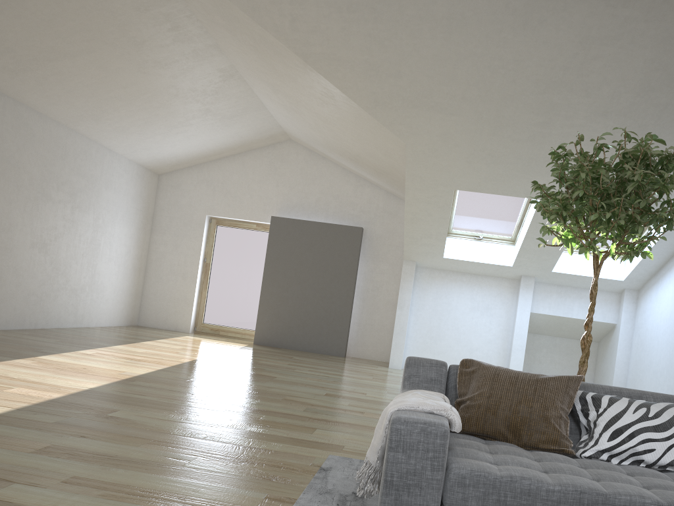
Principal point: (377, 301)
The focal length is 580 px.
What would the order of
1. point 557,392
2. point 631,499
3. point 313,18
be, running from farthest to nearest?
point 313,18 > point 557,392 > point 631,499

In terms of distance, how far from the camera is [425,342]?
9.32m

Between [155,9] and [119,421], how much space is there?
440 cm

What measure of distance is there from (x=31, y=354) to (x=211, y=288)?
16.8 feet

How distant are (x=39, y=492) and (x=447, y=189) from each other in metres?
5.83

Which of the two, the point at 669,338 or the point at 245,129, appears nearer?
the point at 669,338

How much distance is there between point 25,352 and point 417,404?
16.8 feet

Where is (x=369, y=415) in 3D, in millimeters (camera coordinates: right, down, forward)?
(-66, 955, 4903)

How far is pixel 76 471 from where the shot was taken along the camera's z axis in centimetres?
258

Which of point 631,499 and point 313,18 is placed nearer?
point 631,499

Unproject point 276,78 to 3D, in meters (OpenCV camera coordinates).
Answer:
(-1.18, -2.61, 6.85)

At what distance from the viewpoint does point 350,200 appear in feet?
33.9

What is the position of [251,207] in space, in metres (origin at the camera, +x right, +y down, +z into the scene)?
(-2.26, -1.69, 10.49)

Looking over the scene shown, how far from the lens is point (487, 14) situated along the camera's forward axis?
4.83 metres

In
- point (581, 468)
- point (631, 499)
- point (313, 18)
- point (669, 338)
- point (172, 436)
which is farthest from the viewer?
point (669, 338)

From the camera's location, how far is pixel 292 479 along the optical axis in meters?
2.89

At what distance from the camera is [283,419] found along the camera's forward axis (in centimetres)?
427

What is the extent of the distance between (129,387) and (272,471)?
225 centimetres

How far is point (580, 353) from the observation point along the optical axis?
32.6 feet

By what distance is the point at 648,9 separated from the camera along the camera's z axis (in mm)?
4562

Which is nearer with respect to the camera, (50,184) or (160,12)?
(160,12)

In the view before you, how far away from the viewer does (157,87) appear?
294 inches

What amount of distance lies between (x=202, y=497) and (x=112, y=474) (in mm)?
458
